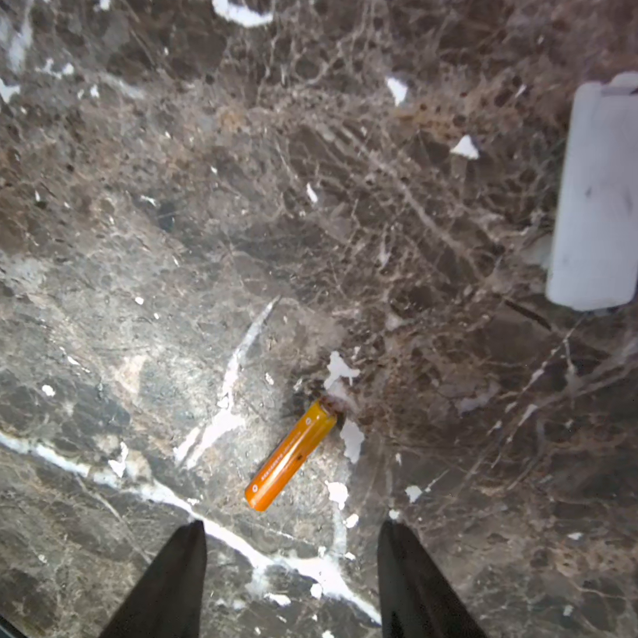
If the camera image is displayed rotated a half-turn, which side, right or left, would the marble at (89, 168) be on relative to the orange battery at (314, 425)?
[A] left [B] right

B

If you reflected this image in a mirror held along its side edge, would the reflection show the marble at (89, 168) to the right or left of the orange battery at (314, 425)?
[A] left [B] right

B

